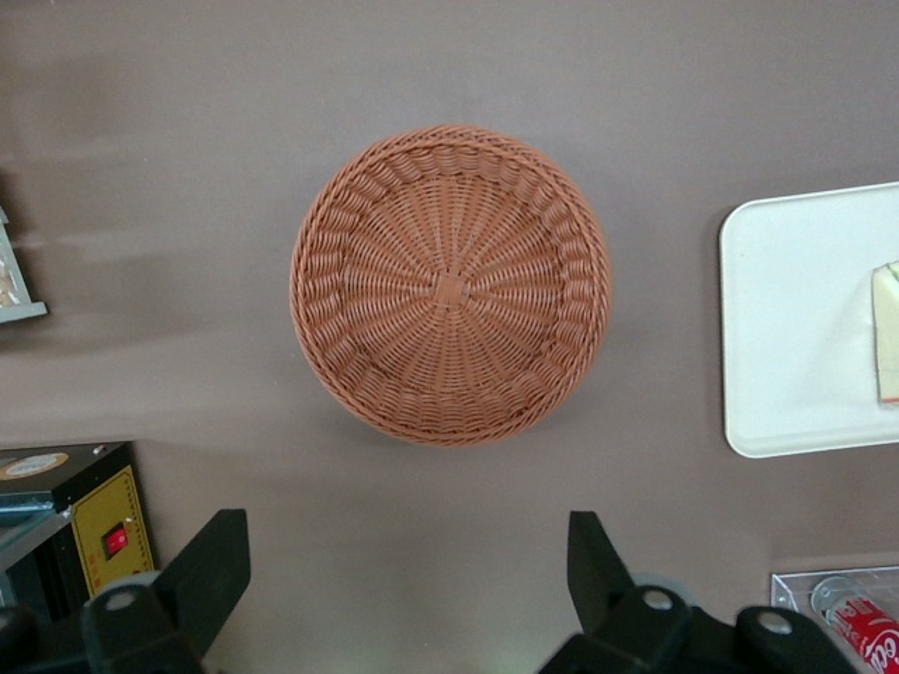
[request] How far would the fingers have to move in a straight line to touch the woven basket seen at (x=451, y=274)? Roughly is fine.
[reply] Roughly 15 inches.
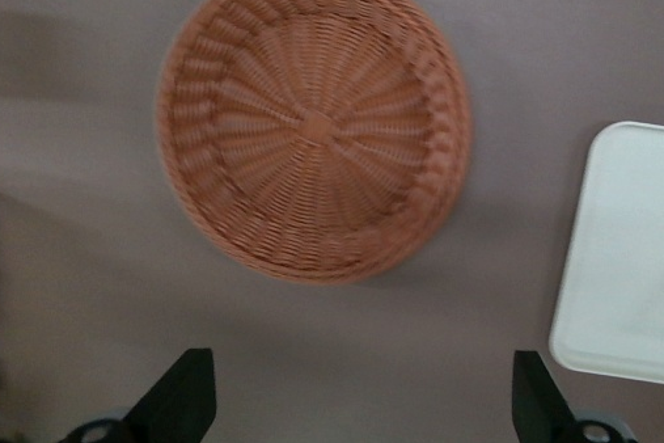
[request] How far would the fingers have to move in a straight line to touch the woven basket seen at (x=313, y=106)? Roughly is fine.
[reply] Roughly 15 inches.
